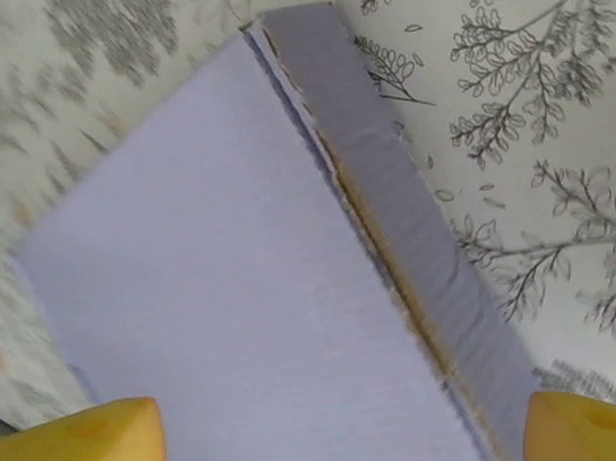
### In the picture, is the floral cloth at x=590, y=0 further left or further right than the paper box at x=257, y=269? Return JSON.
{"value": "right"}

### Would the gripper's fingertips stop short of the floral cloth at x=590, y=0 on a forward move of 3 centimetres? Return JSON.
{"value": true}

### On the screen, to get to the floral cloth at x=590, y=0, which vertical direction does the paper box at x=257, y=269 need to take? Return JSON.
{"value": "up"}

